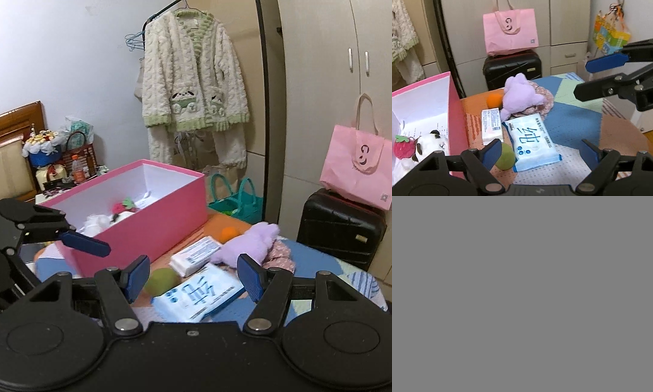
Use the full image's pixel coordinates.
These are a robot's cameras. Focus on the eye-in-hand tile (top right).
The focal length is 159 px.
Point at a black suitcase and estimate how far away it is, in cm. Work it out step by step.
Pixel: (512, 69)
Opposite edges: (483, 74), (540, 59)
Size in pixels = √((540 - 483)² + (74 - 59)²) = 59 px
Actual size ≈ 34.7 cm
Depth = focal length × actual size / size in pixels = 159 × 34.7 / 59 = 93.5 cm
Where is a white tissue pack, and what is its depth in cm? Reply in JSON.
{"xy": [492, 126], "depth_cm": 30.2}
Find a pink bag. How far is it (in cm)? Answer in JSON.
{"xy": [511, 30], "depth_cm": 84.3}
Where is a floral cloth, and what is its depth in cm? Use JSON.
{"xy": [548, 100], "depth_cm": 36.2}
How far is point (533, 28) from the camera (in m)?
0.866
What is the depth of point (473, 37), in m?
0.885
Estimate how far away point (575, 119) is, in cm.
34.0
